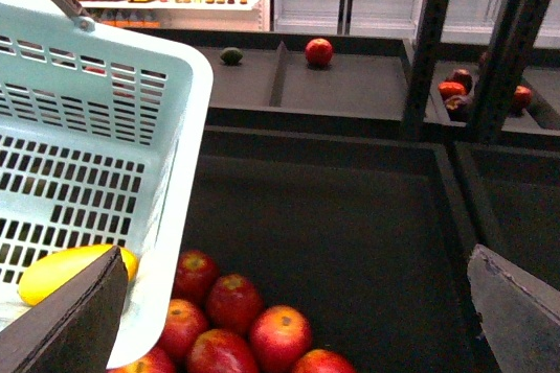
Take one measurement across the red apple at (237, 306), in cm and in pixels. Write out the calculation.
Real size ~ 7.0 cm
Edges: (210, 289), (256, 318)
Apparent size = sqrt((256 - 210)**2 + (318 - 289)**2) = 54 px
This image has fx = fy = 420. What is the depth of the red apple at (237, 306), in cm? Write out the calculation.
Distance from the camera = focal length * real size / apparent size = 420 * 7.0 / 54 = 54.4 cm
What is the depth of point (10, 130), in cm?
52.0
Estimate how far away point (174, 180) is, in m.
0.344
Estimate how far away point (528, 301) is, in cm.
8.1
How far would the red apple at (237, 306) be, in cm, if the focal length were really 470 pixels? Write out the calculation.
Distance from the camera = focal length * real size / apparent size = 470 * 7.0 / 54 = 60.9 cm
